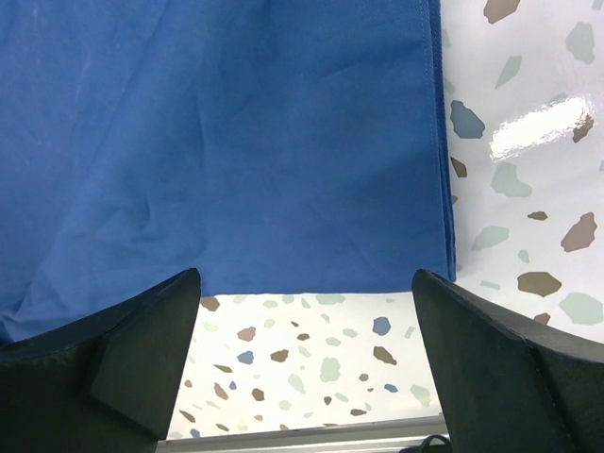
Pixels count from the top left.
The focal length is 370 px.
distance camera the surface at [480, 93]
roughly 17.1 centimetres
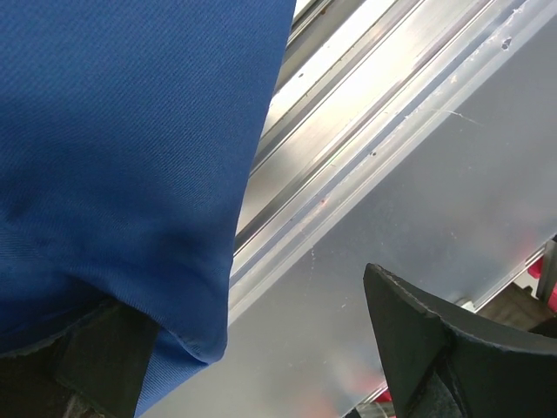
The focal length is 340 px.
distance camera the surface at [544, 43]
roughly 19.0 centimetres
